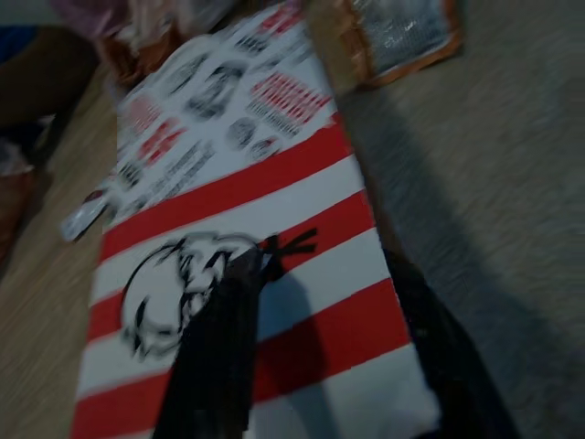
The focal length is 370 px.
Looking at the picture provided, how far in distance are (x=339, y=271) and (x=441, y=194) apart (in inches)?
4.35

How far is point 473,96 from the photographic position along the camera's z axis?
206 mm

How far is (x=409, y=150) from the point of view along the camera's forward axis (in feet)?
0.694

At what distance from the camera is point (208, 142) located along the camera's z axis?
167 mm

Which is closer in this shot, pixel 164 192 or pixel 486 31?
pixel 164 192

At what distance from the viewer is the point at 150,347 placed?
128 mm

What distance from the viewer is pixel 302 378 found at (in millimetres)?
95

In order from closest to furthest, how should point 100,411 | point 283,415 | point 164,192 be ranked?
1. point 283,415
2. point 100,411
3. point 164,192

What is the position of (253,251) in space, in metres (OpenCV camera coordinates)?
(-0.014, 0.010, 0.119)

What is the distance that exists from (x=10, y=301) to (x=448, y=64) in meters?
0.424

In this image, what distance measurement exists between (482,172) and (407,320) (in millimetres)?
131

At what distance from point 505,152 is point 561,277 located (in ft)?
0.219

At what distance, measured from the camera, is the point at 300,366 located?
97 millimetres

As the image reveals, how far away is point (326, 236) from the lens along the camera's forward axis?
113 mm

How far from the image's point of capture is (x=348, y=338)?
92 mm

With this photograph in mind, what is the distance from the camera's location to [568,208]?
0.159 metres

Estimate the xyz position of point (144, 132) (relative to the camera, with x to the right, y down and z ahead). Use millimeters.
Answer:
(-85, -49, 206)

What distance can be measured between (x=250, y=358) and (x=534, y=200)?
151 millimetres

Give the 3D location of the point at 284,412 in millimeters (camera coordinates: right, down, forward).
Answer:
(-3, 49, 93)

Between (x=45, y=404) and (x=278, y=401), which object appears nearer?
(x=278, y=401)

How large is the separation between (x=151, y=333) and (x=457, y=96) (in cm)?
19.9

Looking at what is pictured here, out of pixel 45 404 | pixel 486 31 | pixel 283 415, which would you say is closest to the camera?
pixel 283 415

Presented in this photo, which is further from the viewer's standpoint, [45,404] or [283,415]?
[45,404]
